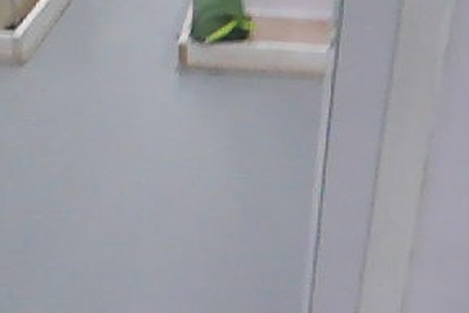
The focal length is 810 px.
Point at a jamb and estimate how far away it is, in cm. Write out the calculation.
Position in the image: (394, 89)
Edge pixels: (391, 84), (437, 91)
Size in the image = sqrt((437 - 391)^2 + (91 - 84)^2) = 47 px
True size ≈ 2.8 cm
Distance = focal length * true size / size in the image = 810 * 2.8 / 47 = 48.3 cm
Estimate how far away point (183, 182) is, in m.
2.152
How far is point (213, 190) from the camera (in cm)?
212.0
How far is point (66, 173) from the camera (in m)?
2.153
